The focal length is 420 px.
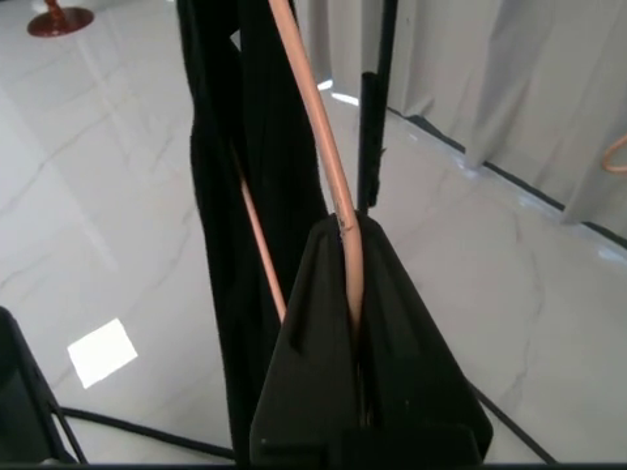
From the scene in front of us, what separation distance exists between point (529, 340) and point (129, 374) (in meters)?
1.092

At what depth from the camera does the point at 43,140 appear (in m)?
1.813

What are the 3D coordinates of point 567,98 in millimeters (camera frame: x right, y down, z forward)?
(742, -399, 1233)

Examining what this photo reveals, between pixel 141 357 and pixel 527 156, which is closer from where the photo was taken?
pixel 141 357

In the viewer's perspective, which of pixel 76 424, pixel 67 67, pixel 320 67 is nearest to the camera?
pixel 76 424

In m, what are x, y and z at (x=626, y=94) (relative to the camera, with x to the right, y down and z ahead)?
(0.808, -0.363, 1.089)

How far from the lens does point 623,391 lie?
3.453ft

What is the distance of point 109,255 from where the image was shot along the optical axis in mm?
1392

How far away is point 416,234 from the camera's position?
1411mm

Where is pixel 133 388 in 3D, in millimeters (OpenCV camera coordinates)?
(-478, 409, 1108)

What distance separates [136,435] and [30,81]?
78.16 inches

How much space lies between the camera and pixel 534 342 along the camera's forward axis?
114.7 centimetres

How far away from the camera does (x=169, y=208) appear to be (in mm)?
1512

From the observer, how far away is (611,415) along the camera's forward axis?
101.6cm

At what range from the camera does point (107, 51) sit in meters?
2.275

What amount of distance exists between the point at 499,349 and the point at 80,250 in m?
1.345

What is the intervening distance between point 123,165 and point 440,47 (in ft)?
4.227

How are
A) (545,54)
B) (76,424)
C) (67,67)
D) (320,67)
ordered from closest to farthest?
(76,424) → (545,54) → (320,67) → (67,67)

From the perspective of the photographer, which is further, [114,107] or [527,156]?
[114,107]

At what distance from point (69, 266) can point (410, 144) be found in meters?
1.325

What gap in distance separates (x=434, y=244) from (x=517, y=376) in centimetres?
46.2

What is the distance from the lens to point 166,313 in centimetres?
124.1

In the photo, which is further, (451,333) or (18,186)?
(18,186)
